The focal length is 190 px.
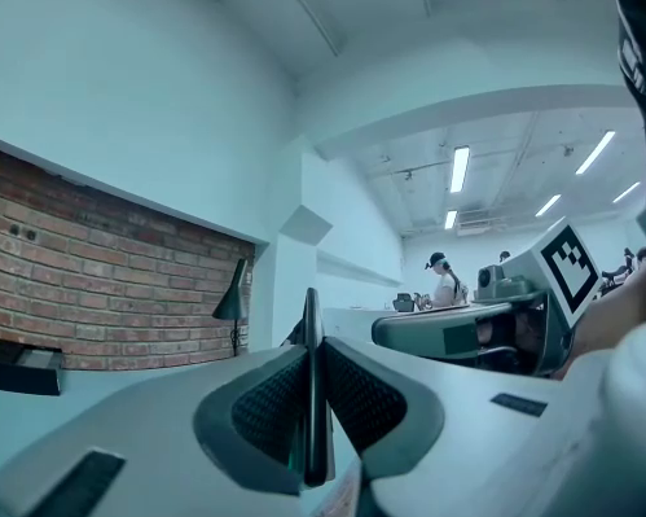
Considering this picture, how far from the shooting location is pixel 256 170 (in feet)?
3.313

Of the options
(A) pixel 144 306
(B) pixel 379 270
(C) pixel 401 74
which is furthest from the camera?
(B) pixel 379 270

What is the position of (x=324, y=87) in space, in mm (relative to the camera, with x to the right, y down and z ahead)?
(23, -1380, 1243)

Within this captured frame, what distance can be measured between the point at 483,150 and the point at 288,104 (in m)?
3.187

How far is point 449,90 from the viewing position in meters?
0.776

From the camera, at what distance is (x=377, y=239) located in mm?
3227

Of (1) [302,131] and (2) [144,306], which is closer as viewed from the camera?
(2) [144,306]

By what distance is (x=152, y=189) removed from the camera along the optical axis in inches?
21.05

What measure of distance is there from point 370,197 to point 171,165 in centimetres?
303.3

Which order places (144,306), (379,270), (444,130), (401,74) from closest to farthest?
(144,306), (401,74), (444,130), (379,270)

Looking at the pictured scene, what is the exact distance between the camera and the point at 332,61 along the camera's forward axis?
126.0 cm

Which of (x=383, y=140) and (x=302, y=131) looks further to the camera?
(x=302, y=131)

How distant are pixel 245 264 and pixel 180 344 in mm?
465

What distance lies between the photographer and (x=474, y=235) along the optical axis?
4661mm

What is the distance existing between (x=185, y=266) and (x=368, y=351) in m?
0.936

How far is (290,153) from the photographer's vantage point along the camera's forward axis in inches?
44.49

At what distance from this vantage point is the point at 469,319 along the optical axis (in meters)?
0.116

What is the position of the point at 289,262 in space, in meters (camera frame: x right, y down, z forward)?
(-0.198, 0.024, 1.135)

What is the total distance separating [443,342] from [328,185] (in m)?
1.349

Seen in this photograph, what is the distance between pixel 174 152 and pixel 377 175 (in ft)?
9.879

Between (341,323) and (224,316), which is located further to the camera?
(341,323)

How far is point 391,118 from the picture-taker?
96.2cm

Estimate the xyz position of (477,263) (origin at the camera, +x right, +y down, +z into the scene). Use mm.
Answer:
(4161, 205, 4536)
